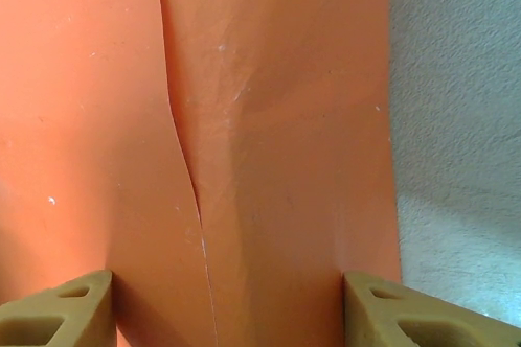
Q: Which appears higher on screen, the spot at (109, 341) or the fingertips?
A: the fingertips
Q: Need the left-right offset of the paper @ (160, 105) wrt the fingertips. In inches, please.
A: 0.6 inches to the left
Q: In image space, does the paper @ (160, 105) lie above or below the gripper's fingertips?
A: above
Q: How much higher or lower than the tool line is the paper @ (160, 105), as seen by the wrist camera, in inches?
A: 1.7 inches up
